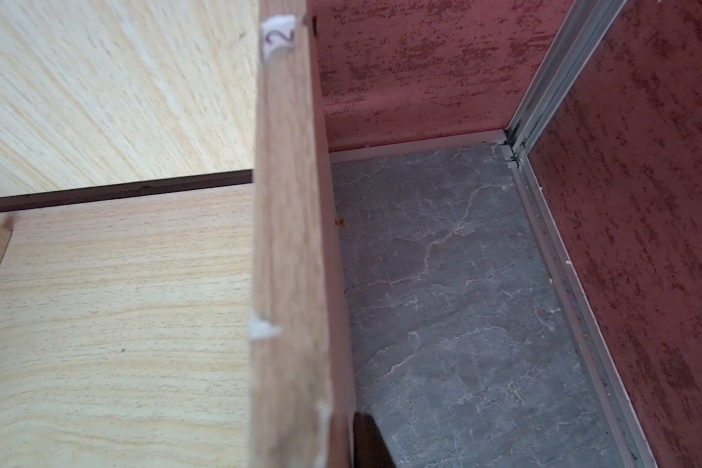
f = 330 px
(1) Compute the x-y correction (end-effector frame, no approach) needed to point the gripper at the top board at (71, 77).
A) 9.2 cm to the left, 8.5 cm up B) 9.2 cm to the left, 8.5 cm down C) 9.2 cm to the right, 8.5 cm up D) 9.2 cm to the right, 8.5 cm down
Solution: A
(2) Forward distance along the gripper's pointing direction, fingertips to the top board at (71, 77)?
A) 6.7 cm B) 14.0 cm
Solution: A
